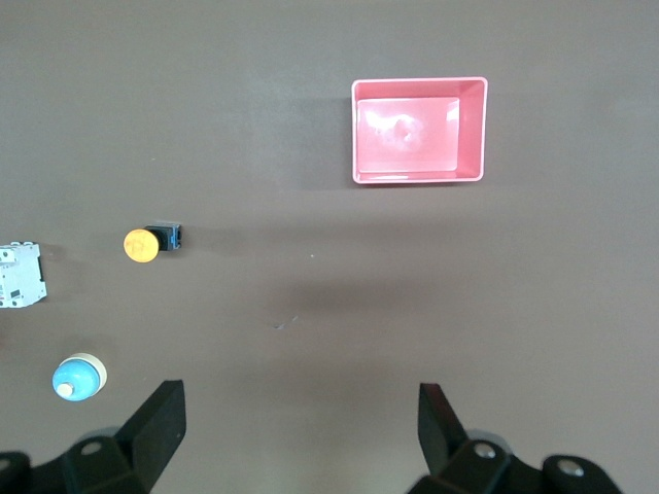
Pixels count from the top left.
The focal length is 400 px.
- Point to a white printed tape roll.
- No white printed tape roll visible.
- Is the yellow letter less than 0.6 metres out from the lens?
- Yellow letter not found.
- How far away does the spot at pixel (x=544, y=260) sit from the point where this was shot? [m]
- About 0.534 metres.
